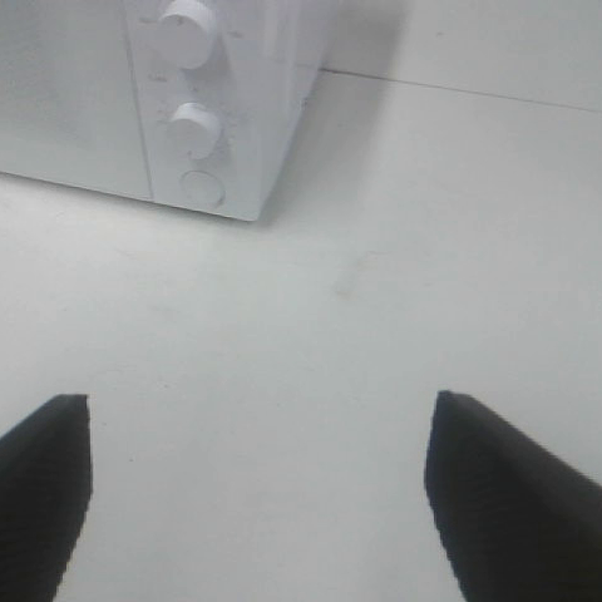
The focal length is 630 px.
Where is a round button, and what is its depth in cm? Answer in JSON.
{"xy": [195, 128], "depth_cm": 42.5}
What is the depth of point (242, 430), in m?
0.418
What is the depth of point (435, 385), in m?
0.437
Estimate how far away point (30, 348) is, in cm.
46.1
